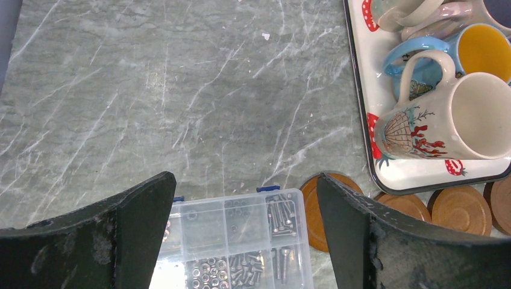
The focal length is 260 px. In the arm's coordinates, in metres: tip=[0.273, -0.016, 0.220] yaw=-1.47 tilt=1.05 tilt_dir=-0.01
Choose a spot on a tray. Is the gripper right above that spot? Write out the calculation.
Tray: pixel (360, 72)
Where the gripper would land: (221, 182)
Offset right in the image ≈ 0.204 m
Offset up in the image ≈ 0.168 m
Image right, in the arm's axes = (cos(yaw), sin(yaw)) = (cos(-1.47), sin(-1.47)) = (0.101, -0.995)
Image up, in the arm's axes = (-sin(yaw), cos(yaw)) = (0.995, 0.101)
Move = offset right * image right + offset up * image up = 0.204 * (0.101, -0.995) + 0.168 * (0.995, 0.101) = (0.188, -0.186) m
Target = tip + move = (0.273, -0.016) + (0.188, -0.186) = (0.461, -0.202) m
Length of the move = sqrt(0.188^2 + (-0.186)^2) = 0.264 m
Lined up (within 0.02 m)? 0.264 >= 0.02, so no
